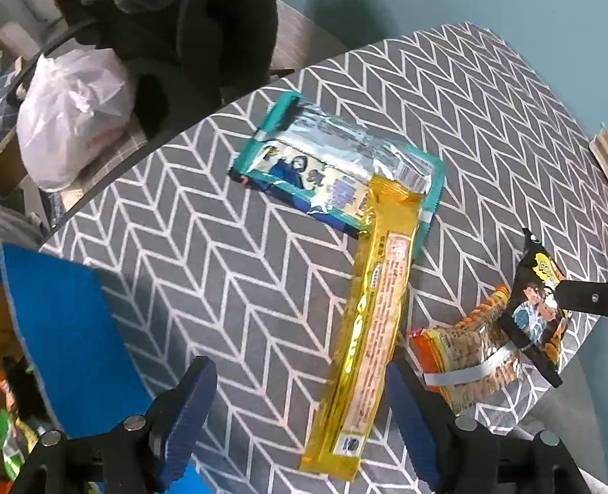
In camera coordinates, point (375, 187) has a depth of 0.235 m.
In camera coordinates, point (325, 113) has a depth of 0.268 m.
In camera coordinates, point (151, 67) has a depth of 0.563 m.
